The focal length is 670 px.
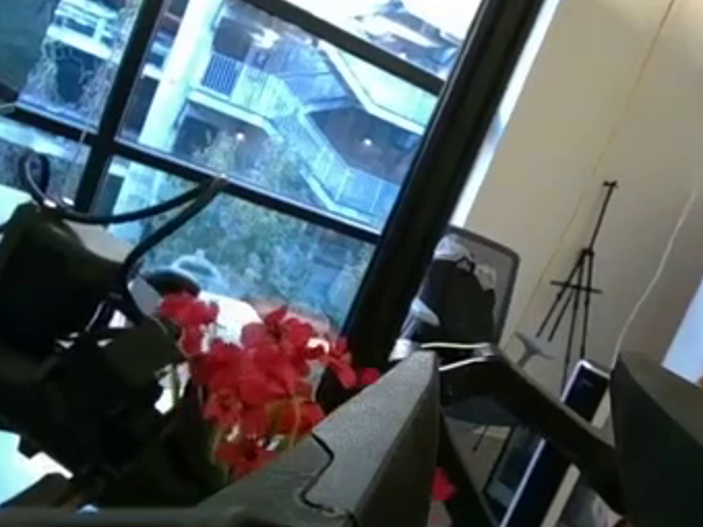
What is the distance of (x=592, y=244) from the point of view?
122.46 inches

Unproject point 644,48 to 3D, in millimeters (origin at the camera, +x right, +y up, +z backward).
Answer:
(1343, 995, -2903)

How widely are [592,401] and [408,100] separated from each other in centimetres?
176.5

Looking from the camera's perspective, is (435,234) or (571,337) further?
(571,337)

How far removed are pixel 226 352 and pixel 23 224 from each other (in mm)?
141

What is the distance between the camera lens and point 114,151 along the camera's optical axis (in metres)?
2.992

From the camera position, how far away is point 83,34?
2.830m

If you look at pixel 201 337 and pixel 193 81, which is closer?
pixel 201 337

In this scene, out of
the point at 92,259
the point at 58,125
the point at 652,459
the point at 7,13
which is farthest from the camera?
the point at 58,125

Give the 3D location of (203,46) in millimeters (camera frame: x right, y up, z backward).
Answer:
(-607, 919, -2977)

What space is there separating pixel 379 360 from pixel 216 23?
9.011 feet

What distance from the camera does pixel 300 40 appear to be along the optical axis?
308.5 cm

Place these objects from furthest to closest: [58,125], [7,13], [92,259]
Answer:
[58,125], [7,13], [92,259]

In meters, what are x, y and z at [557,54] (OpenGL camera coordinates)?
(0.938, 0.955, -2.946)

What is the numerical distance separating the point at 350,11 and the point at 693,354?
2.156 metres

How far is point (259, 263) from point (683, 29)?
7.456ft

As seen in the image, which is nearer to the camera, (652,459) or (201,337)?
(652,459)

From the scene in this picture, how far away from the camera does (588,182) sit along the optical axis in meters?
3.061

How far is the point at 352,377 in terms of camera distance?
18.81 inches

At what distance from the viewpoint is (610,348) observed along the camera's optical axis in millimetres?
3194

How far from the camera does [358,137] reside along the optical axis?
3.306 meters

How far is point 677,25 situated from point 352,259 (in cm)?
191.8

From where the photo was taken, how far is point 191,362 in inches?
17.19
